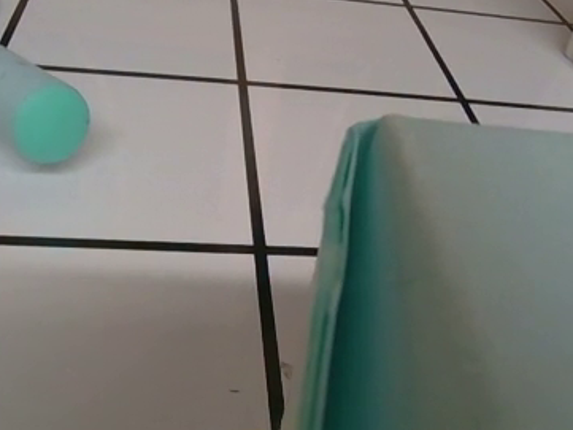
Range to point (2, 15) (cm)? Point (2, 15) sits about 27.9 cm away.
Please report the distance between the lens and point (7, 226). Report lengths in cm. It's 18.4 cm away.
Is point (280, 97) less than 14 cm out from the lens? No.
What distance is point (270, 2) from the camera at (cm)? I'd estimate 33.4 cm.
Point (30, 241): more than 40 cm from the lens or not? No.
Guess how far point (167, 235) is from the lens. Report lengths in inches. Maybe 7.5 in.
